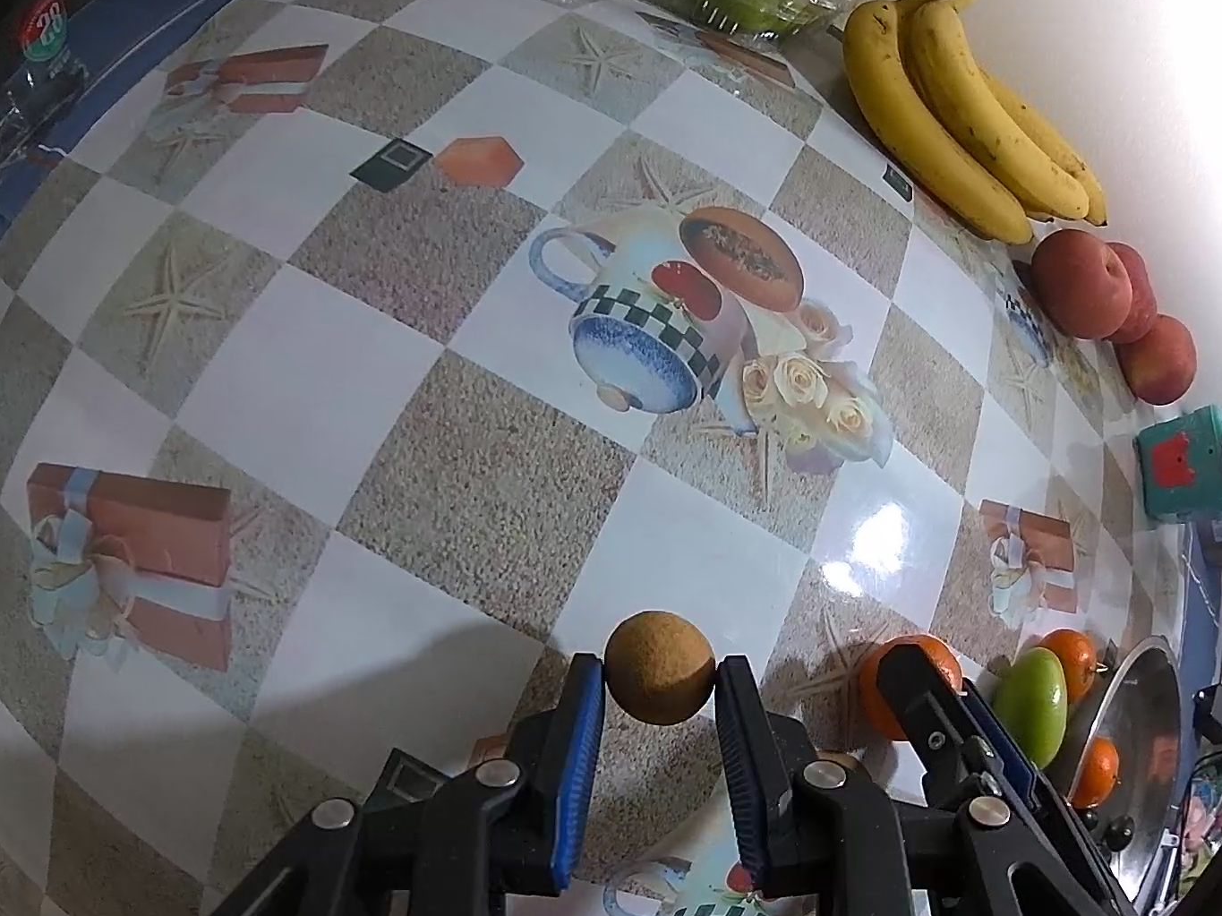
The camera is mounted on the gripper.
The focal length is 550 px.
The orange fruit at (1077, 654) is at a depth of 19.1 cm.
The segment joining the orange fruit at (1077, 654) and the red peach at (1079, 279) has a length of 21.8 cm.
